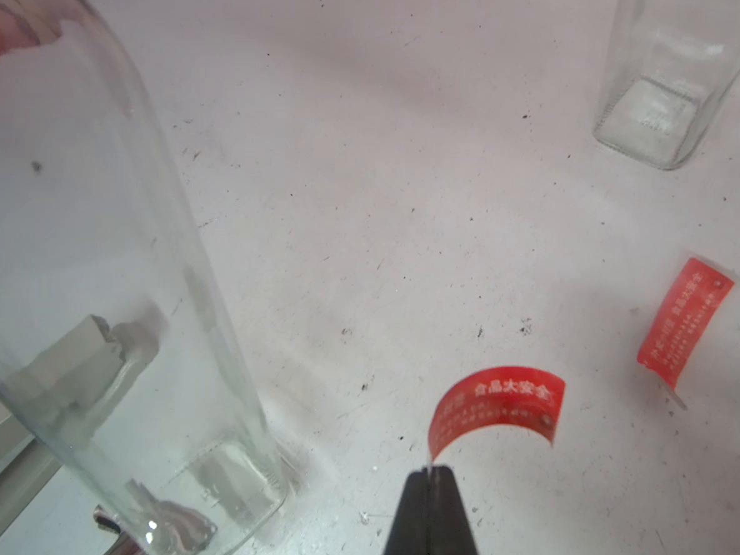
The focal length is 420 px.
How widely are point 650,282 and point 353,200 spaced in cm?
17.8

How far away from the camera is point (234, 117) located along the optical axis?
33.7 cm

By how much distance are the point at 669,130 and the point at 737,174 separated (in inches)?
1.63

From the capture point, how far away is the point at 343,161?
288 mm

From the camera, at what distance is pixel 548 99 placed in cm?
24.9

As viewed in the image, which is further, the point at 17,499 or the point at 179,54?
the point at 179,54

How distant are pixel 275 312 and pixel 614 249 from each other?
7.70 inches

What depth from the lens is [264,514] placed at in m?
0.23

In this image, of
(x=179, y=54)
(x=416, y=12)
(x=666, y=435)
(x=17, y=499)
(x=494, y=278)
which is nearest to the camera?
(x=666, y=435)

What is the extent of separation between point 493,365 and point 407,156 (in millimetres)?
137

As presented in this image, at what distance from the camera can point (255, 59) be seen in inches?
13.89

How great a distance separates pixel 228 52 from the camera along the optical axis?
0.37m

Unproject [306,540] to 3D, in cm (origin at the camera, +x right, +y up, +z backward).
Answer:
(-2.8, -11.7, -21.5)

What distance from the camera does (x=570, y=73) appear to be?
0.25 metres

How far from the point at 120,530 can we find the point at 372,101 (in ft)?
0.90

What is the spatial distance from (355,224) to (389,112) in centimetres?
8.2

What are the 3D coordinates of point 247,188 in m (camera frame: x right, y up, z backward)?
(-0.083, 0.059, -0.307)

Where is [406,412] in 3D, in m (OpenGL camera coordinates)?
(0.020, -0.063, -0.217)

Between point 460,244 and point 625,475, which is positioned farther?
point 460,244

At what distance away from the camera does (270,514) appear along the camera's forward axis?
22.5 centimetres

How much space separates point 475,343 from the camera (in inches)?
8.51

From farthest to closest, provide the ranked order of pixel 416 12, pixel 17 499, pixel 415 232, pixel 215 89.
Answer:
pixel 215 89, pixel 416 12, pixel 17 499, pixel 415 232
